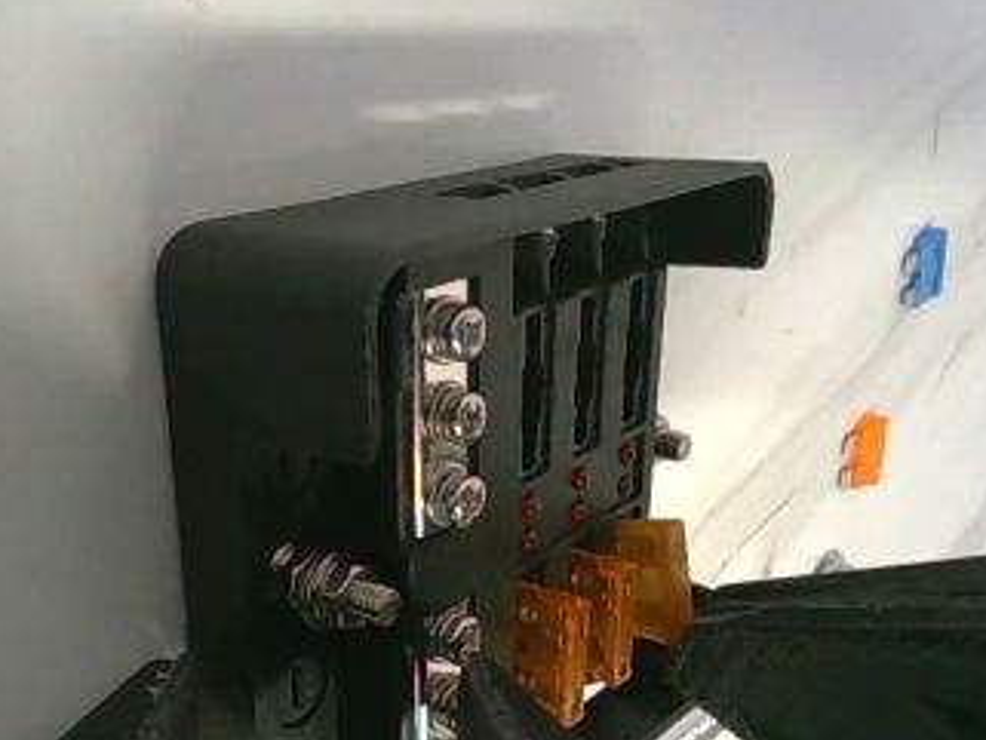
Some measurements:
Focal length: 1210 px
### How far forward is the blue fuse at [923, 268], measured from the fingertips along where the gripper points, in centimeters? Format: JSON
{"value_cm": 17.3}

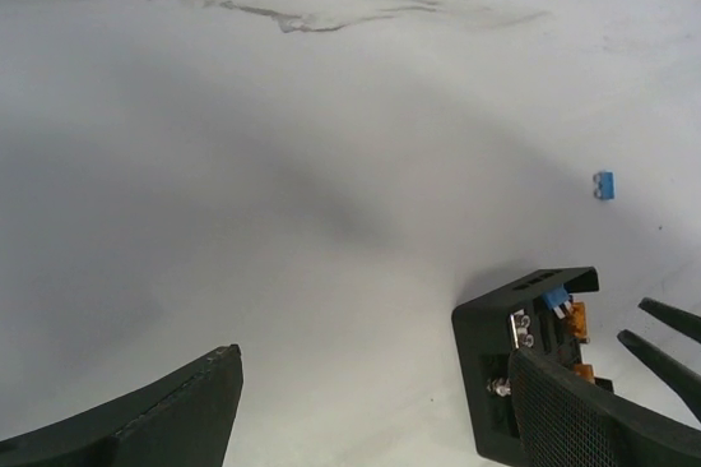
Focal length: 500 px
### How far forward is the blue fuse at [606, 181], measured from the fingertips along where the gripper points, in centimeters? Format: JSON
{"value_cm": 19.5}

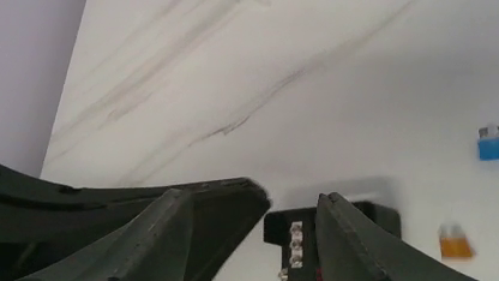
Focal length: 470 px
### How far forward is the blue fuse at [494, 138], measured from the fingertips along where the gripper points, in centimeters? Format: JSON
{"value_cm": 9.5}

